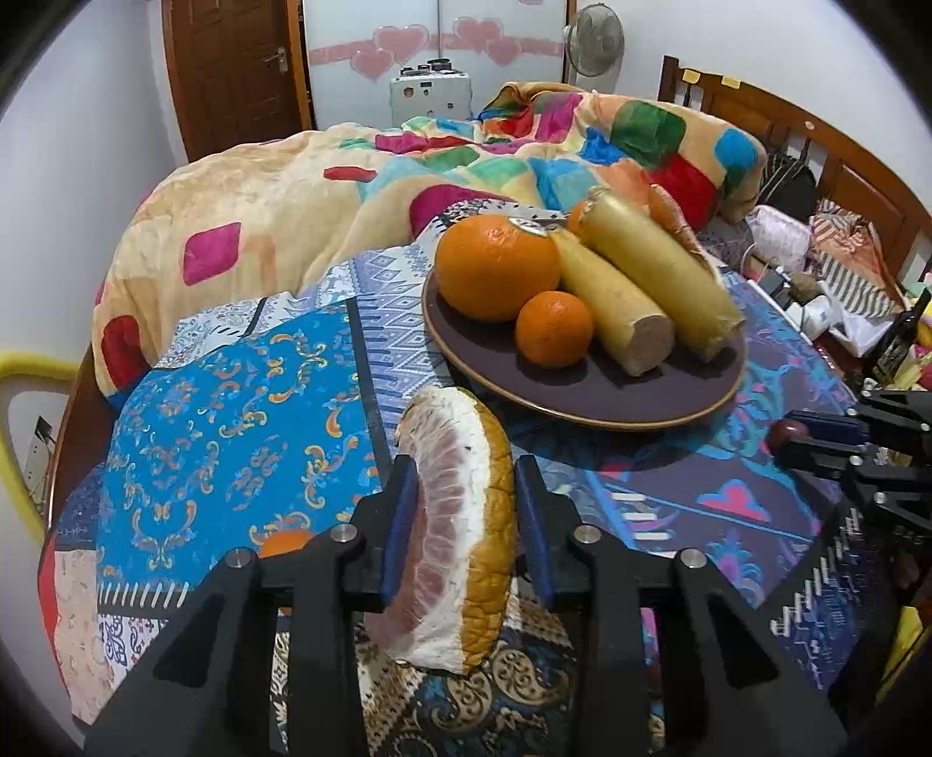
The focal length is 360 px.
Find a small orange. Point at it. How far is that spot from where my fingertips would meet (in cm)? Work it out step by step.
Where the fingertips would meet: pixel (466, 468), depth ~ 13.1 cm
Small orange: pixel (554, 326), depth ~ 15.1 cm
Ahead = object depth - fingertip depth = 15.1 - 13.1 = 2.0 cm
Right of the fingertips ~ 3.8 cm
Down from the fingertips ~ -5.6 cm
Straight-line distance = sqrt(ahead**2 + right**2 + down**2) = sqrt(2.0**2 + 3.8**2 + (-5.6)**2) = 7.1 cm
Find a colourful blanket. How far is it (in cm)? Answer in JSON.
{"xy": [247, 222], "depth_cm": 36.8}
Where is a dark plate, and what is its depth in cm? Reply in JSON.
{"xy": [593, 392], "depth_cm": 15.9}
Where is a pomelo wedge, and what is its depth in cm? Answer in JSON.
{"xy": [441, 621], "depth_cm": 8.3}
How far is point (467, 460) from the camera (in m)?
0.108
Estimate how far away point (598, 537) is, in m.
0.074
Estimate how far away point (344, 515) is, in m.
0.134
